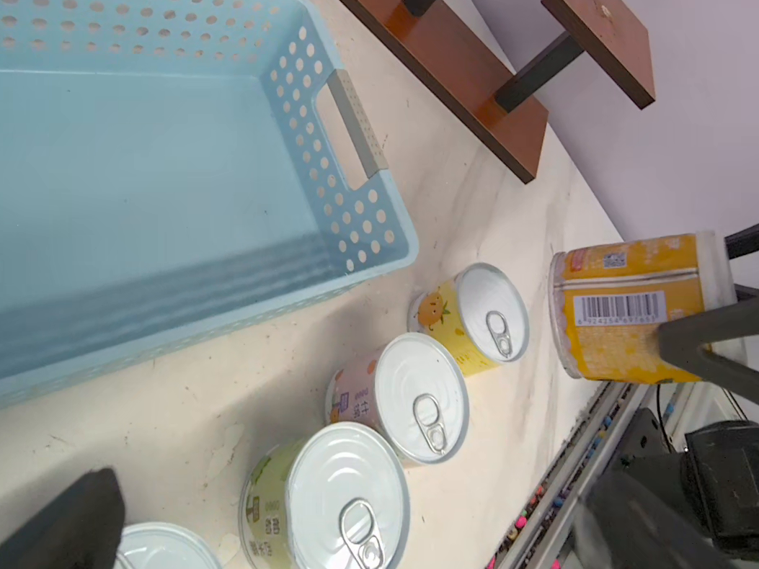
Width of the pink-labelled can located at 398,390 please. Reply in plain English.
Answer: I'd put it at 85 mm.
At what distance from the camera does the light blue perforated basket appear? Reply in plain English.
Answer: I'd estimate 282 mm.
What's the distance to the pink-labelled can located at 398,390 from the camera position? Reply in plain English.
Answer: Estimated at 297 mm.
Let me know the depth of the yellow can located at 470,315. Reply in plain English.
Answer: 359 mm, roughly.
